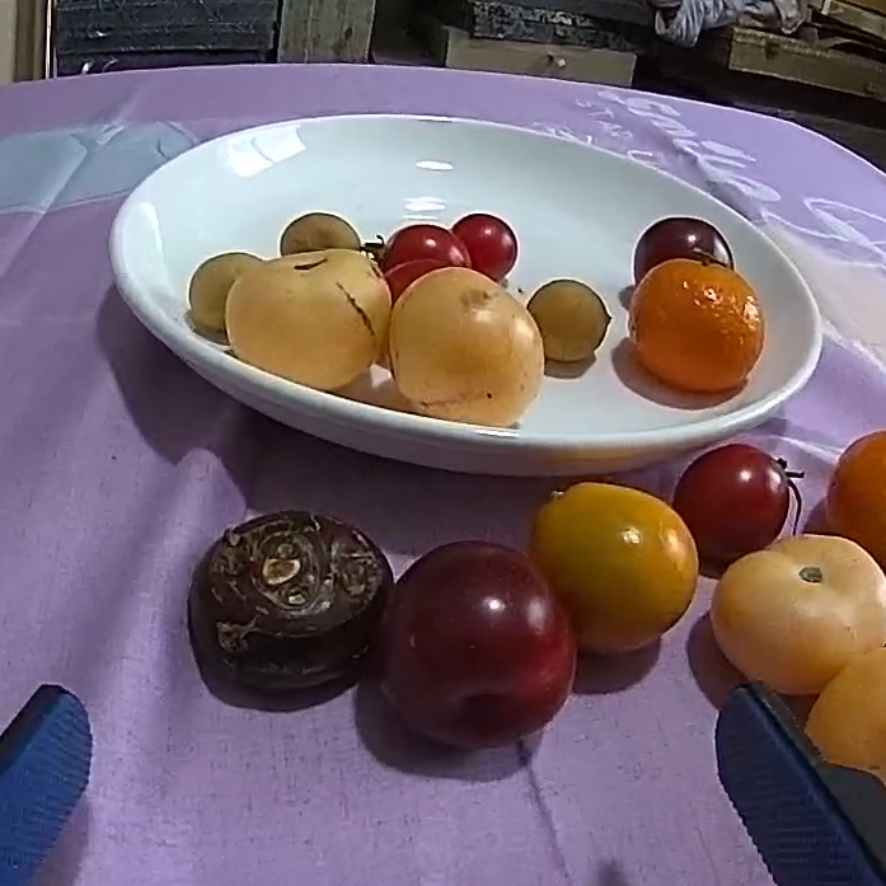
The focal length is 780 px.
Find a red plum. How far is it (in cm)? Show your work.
Pixel: (477, 641)
Edge pixels: (468, 752), (488, 543)
Apparent size = sqrt((488 - 468)**2 + (752 - 543)**2) = 210 px
True size ~ 4.1 cm
Depth = focal length * true size / apparent size = 780 * 4.1 / 210 = 15.2 cm
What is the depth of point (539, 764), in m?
0.155
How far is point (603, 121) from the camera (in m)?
0.547
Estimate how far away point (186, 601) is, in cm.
17.4
